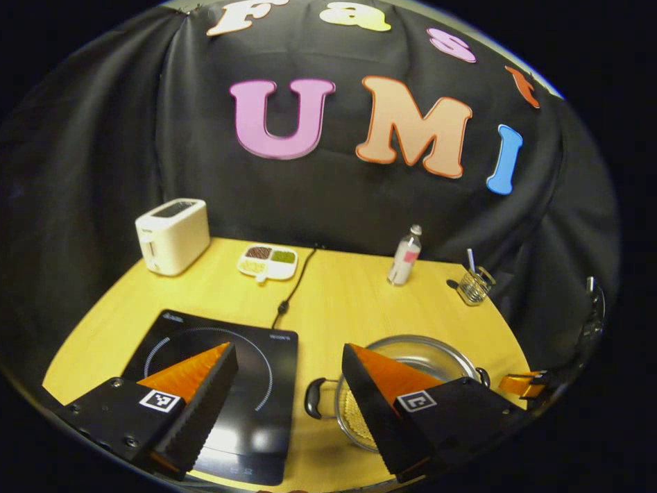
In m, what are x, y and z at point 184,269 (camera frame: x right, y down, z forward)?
(-0.381, 0.069, 0.499)

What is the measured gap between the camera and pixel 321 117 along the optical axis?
0.538 m

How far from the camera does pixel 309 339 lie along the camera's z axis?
1.304 feet

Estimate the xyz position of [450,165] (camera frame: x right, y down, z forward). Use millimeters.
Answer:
(404, -289, 595)

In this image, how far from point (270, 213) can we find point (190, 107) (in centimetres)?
52.3

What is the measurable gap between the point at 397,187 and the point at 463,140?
0.308 m

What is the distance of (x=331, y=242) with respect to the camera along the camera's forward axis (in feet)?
2.506

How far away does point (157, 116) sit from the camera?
473mm

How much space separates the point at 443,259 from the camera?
80.9 centimetres

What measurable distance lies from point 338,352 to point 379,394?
1.082ft

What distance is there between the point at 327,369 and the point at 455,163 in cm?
73.0

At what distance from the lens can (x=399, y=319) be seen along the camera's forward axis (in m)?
0.491

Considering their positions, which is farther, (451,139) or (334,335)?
(451,139)

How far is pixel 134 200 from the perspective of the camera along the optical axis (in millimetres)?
497

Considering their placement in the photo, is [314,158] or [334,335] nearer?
[334,335]

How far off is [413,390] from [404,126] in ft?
2.218

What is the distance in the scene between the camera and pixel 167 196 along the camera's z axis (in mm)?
637

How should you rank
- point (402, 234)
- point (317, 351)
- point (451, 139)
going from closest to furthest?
point (317, 351) → point (451, 139) → point (402, 234)

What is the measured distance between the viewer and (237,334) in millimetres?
307

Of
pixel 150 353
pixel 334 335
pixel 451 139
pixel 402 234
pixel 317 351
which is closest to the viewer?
pixel 150 353

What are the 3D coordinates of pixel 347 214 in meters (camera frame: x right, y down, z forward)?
(0.062, -0.117, 0.706)

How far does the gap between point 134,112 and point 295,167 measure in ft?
1.937

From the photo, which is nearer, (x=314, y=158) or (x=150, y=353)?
(x=150, y=353)
